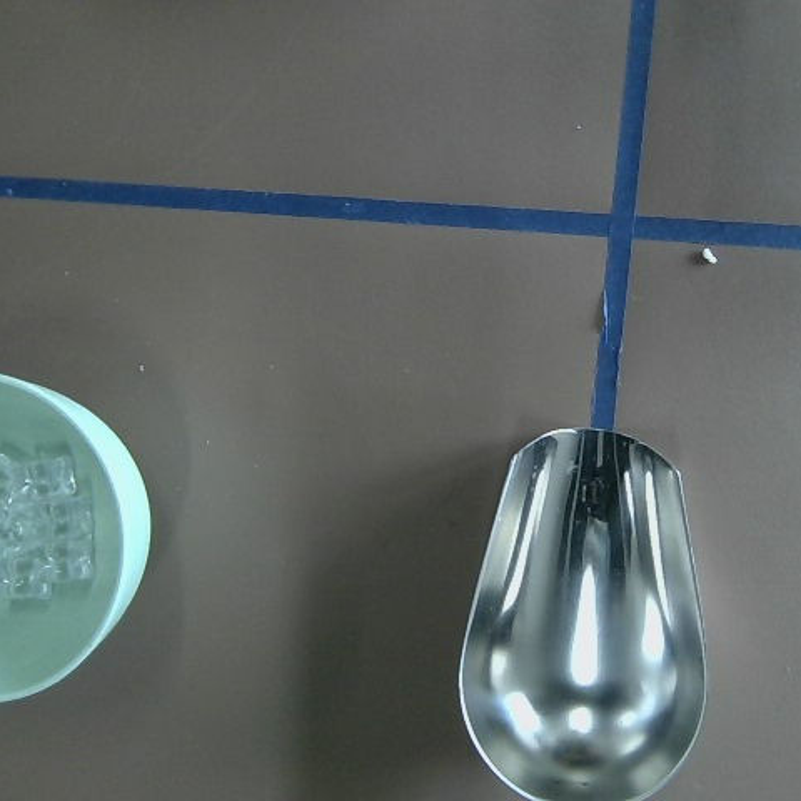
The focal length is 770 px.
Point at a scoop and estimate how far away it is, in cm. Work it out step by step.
Location: (583, 676)
Edges: (471, 614), (700, 614)
Apparent size = 700 - 471 = 229 px
Real size: about 9.3 cm
Distance = focal length * real size / apparent size = 770 * 9.3 / 229 = 31.3 cm
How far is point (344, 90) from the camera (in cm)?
34.6
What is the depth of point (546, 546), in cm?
31.9
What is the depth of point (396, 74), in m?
0.34
